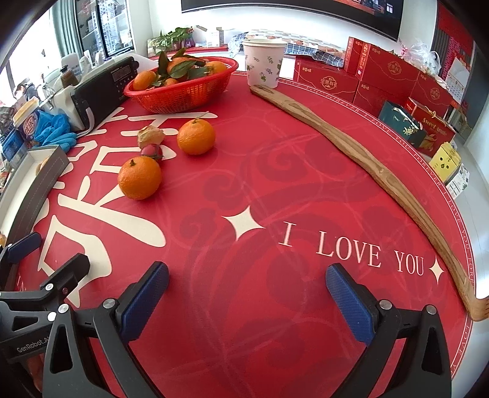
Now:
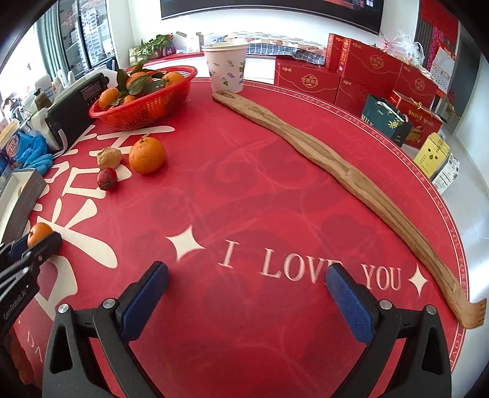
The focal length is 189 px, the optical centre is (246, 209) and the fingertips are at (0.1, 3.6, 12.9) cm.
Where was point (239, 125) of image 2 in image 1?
[282, 119]
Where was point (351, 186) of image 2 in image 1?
[384, 183]
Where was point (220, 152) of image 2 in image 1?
[268, 141]
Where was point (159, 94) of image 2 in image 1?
[204, 80]
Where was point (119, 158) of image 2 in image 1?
[162, 138]
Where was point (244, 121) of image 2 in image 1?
[285, 115]
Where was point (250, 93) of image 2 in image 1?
[284, 90]
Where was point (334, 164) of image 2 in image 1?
[369, 162]
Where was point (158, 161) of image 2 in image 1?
[209, 143]
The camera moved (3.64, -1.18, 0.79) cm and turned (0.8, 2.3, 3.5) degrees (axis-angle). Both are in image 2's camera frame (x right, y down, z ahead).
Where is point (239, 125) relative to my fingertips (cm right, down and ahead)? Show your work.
In image 1: (282, 119)
Lens distortion: too large to triangulate
Estimated depth ≈ 20.5 cm
Right of the camera ≈ -0.8 cm
Down from the camera ≈ -9.7 cm
From the fingertips = (right, down, depth) − fingertips = (-0.8, -9.7, 20.5) − (0.1, 3.6, 12.9) = (-0.9, -13.3, 7.6) cm
Would closing now pinch that exact spot? no
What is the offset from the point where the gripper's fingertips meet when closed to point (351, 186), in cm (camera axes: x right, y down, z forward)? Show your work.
In image 1: (384, 183)
Lens distortion: too large to triangulate
Estimated depth ≈ 14.5 cm
Right of the camera ≈ 9.1 cm
Down from the camera ≈ -2.0 cm
From the fingertips = (right, down, depth) − fingertips = (9.1, -2.0, 14.5) − (0.1, 3.6, 12.9) = (9.0, -5.6, 1.6) cm
Would closing now pinch that exact spot? no
